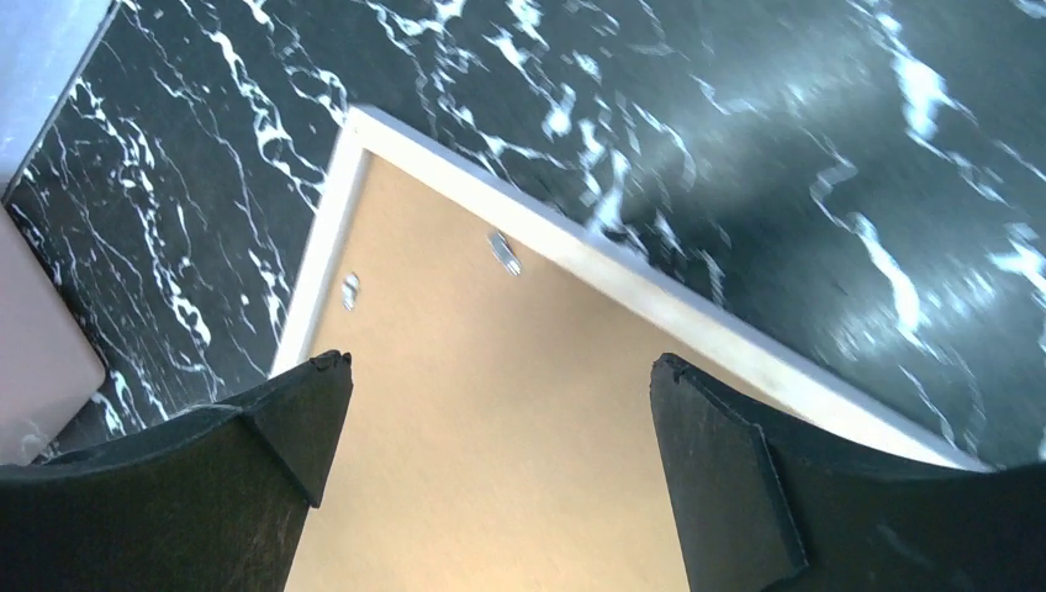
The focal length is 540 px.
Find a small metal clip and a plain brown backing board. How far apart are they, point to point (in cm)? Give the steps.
Small metal clip: at (502, 252), depth ≈ 26.3 cm
Plain brown backing board: at (498, 492), depth ≈ 30.1 cm
Gap in the image plane ≈ 13.2 cm
Depth gap = 30.1 - 26.3 = 3.8 cm
Straight-line distance = √(gap in the image plane² + depth gap²) = √(13.2² + 3.8²) = 13.7 cm
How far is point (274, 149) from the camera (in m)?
0.314
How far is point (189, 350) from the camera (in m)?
0.396
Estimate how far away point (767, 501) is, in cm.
7.9
